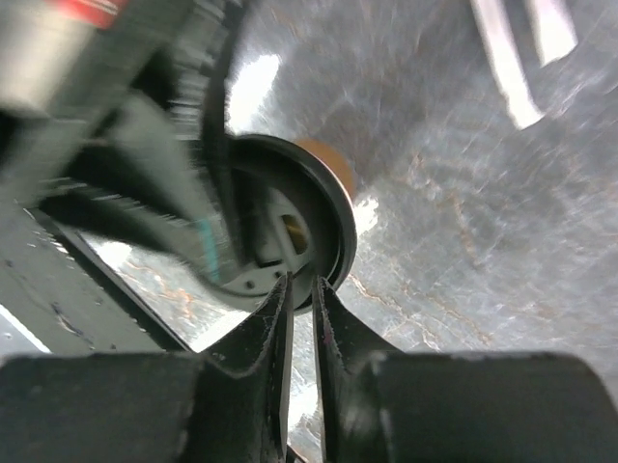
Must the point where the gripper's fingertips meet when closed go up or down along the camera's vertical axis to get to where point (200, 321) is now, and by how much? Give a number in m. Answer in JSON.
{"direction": "down", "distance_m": 0.057}

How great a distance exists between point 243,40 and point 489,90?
150 millimetres

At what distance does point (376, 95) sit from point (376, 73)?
0.040ft

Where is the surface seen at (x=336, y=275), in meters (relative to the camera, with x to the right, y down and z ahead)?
(0.013, 0.018, 0.162)

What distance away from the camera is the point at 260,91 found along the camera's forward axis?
245mm

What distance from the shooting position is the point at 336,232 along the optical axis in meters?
0.158

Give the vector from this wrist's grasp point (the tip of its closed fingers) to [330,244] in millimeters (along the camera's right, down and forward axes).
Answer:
(12, -16, 7)

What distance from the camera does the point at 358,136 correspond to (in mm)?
240

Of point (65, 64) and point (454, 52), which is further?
point (454, 52)

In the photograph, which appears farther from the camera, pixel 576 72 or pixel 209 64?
pixel 576 72

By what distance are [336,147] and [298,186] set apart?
10.4 centimetres

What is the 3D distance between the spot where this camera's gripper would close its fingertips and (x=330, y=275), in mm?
18

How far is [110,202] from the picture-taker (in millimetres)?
130

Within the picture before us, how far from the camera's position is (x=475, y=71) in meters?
0.212

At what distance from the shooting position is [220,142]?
0.126 meters

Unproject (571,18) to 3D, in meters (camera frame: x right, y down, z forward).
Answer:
(0.136, -0.110, 0.193)

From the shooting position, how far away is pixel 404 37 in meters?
0.214

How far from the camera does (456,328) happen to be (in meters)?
0.271

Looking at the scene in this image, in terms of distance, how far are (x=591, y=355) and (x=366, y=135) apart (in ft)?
0.699

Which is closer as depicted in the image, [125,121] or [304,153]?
[125,121]

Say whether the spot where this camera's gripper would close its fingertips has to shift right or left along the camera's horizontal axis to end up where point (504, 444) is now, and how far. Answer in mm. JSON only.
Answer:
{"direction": "right", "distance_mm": 17}

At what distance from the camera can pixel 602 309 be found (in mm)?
241

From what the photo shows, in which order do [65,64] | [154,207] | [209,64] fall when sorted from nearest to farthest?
[65,64], [209,64], [154,207]

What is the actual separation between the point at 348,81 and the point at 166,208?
0.149 m

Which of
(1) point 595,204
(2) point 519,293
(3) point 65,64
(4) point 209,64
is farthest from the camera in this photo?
(2) point 519,293

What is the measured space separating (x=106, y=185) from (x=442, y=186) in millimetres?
190

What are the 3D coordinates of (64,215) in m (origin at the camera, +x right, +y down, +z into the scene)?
(-0.082, -0.006, 0.126)
